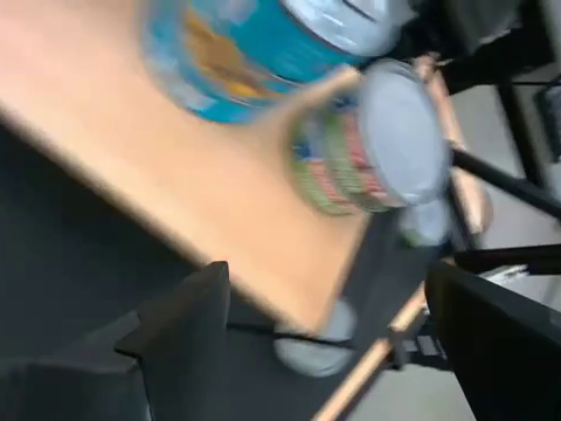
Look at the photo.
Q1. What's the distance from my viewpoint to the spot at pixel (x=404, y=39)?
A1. 21 in

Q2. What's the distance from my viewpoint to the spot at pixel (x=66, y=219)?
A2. 12 in

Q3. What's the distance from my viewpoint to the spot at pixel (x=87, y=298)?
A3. 12 in

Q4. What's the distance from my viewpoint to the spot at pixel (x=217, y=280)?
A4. 4 in

